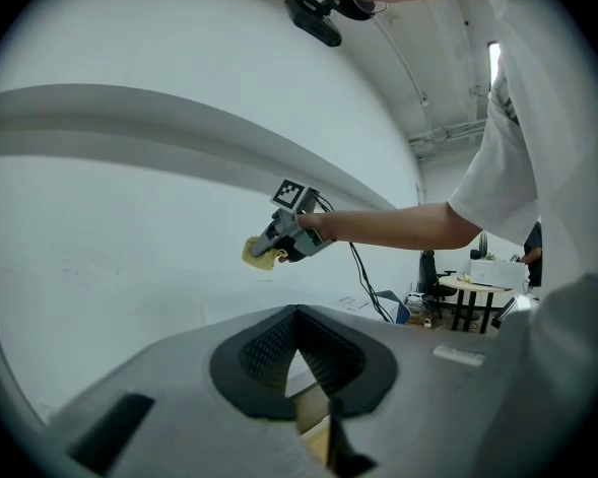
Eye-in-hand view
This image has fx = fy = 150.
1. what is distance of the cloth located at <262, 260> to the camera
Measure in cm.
Around 34.7 centimeters
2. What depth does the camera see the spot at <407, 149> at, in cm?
Around 206.8 centimeters
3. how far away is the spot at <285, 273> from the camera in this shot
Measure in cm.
Around 63.8 centimeters
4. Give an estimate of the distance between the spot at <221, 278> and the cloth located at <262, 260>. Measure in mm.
Around 233 millimeters
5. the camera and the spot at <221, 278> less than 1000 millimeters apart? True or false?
True
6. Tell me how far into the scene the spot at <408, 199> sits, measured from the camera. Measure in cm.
Around 161.3 centimeters
